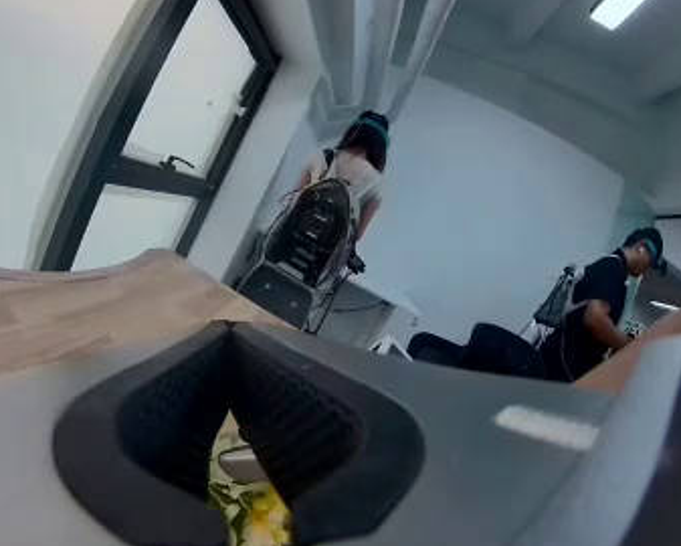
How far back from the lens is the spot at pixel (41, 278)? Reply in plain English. The range from the camera to the spot at pixel (41, 278) is 0.389 m.
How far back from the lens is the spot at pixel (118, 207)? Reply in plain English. The range from the camera to the spot at pixel (118, 207) is 0.945 m.
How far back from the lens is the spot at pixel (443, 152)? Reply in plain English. The range from the camera to the spot at pixel (443, 152) is 2.479 m.
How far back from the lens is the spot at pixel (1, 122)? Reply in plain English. The range from the camera to the spot at pixel (1, 122) is 0.353 m.
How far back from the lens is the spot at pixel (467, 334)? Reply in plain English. The range from the camera to the spot at pixel (467, 334) is 2.696 m.
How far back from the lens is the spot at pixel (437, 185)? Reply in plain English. The range from the camera to the spot at pixel (437, 185) is 2.516 m.
